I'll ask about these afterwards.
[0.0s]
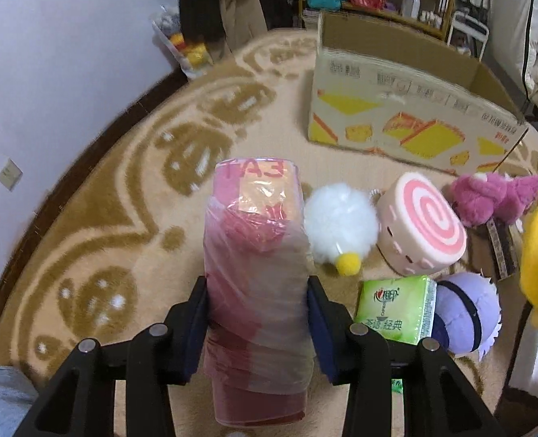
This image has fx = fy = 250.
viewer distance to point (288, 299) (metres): 0.10
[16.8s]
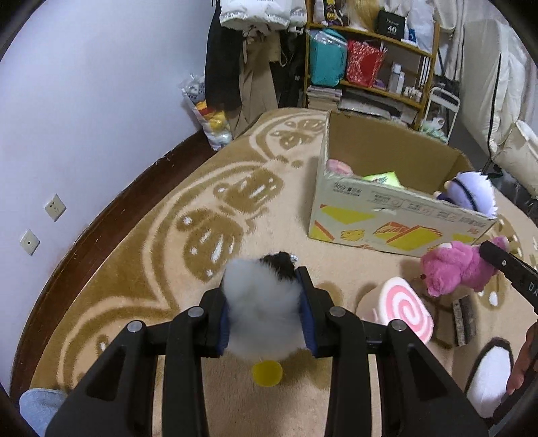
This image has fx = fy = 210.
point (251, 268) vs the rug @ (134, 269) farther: rug @ (134, 269)
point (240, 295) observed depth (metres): 0.09
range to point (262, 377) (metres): 0.08
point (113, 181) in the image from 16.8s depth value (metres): 0.80
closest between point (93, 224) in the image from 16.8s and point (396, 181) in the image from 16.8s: point (396, 181) in the image from 16.8s
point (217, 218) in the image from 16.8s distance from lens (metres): 0.28
